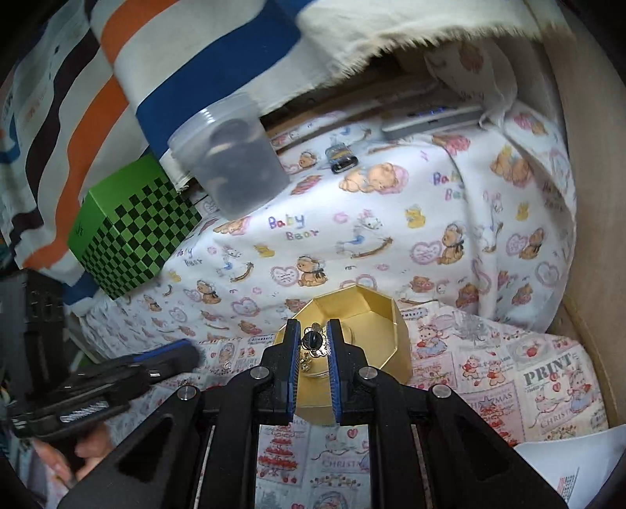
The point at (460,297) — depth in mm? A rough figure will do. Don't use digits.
two hundred ten millimetres
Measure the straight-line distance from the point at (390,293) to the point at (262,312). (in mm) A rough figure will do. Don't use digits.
one hundred forty-three millimetres
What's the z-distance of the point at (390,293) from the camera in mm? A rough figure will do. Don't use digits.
two hundred twenty-four millimetres
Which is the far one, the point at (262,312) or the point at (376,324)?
the point at (262,312)
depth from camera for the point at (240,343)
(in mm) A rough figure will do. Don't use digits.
two hundred ninety-five millimetres
